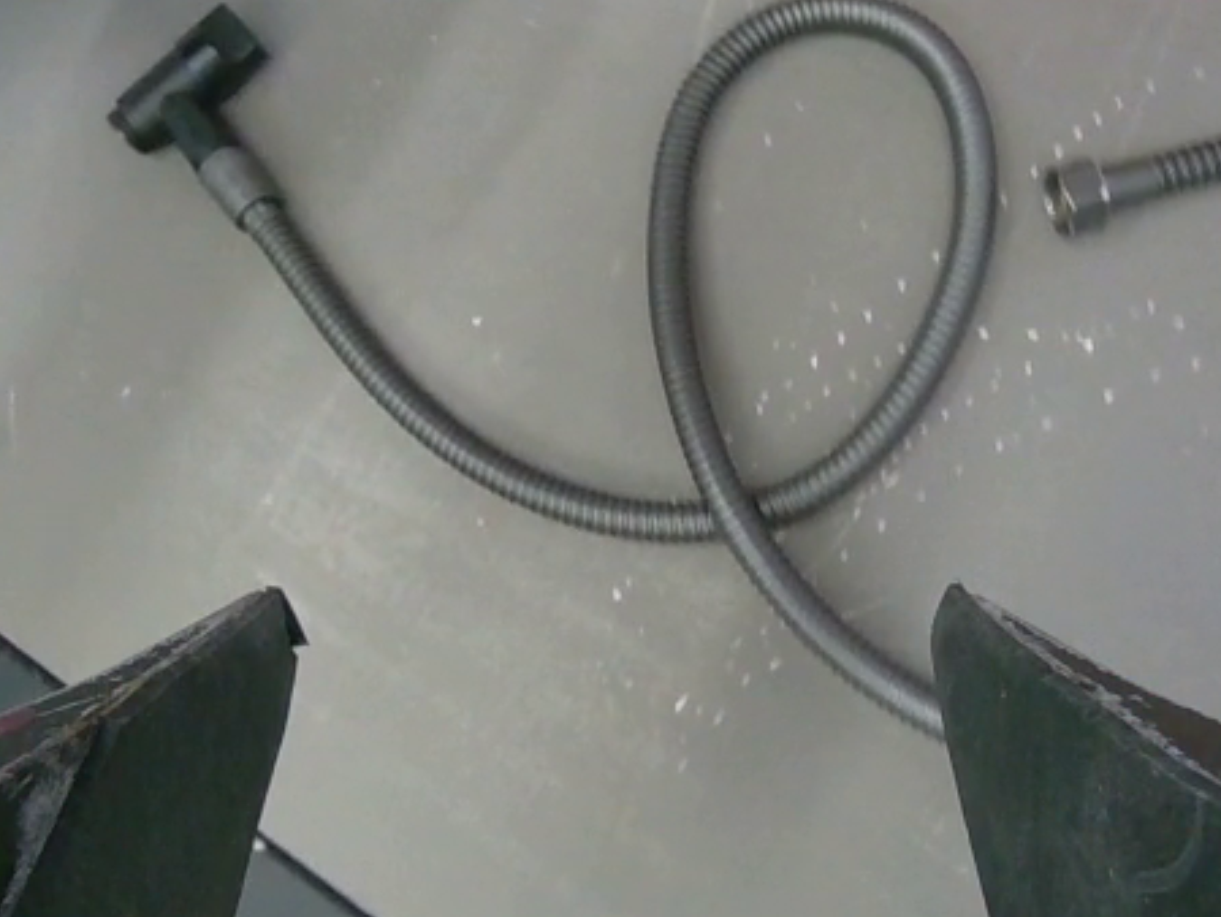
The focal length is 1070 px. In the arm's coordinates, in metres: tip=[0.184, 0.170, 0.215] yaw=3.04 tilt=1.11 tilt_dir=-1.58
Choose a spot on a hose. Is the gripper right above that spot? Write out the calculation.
Hose: pixel (742, 514)
Where the gripper would land: (741, 674)
Error right in the picture ≈ 0.003 m
Error up in the picture ≈ 0.050 m
Picture right, in the arm's axes = (cos(yaw), sin(yaw)) = (cos(3.04), sin(3.04)) = (-0.995, 0.101)
Picture up, in the arm's axes = (-sin(yaw), cos(yaw)) = (-0.101, -0.995)
Move = error right * picture right + error up * picture up = 0.003 * (-0.995, 0.101) + 0.050 * (-0.101, -0.995) = (-0.008, -0.049) m
Target = tip + move = (0.184, 0.170) + (-0.008, -0.049) = (0.176, 0.121) m
Distance to move = sqrt((-0.008)^2 + (-0.049)^2) = 0.050 m
Lined up (within 0.02 m)? 0.050 >= 0.02, so no
